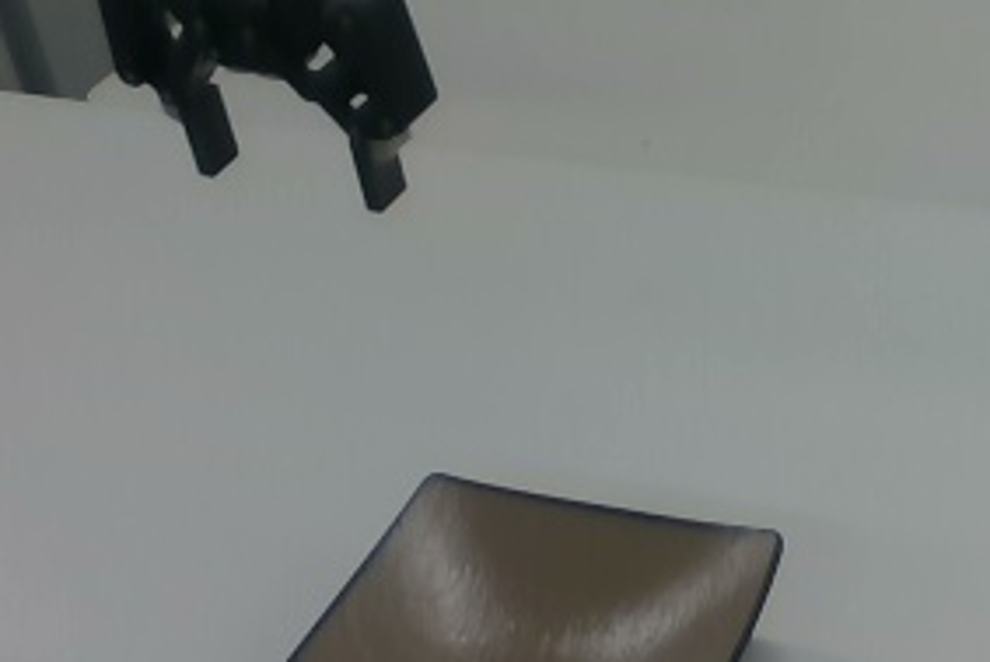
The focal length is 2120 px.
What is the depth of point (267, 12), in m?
0.845
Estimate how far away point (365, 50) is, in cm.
82.7
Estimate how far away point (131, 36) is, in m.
0.897
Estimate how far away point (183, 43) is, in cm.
87.4
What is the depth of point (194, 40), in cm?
86.5
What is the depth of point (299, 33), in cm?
84.3
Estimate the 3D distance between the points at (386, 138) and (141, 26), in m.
0.122
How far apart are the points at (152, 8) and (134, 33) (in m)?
0.014
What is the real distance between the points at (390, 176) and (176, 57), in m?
0.102
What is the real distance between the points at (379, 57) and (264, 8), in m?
0.054
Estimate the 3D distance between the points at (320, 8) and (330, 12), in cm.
0.5
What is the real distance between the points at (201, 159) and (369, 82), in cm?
12.3
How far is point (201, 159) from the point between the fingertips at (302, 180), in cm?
4.7
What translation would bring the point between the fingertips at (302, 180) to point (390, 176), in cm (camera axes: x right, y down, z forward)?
4.2, 0.0, -4.2
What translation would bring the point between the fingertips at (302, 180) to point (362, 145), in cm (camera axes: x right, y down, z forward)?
3.1, -1.2, -5.1
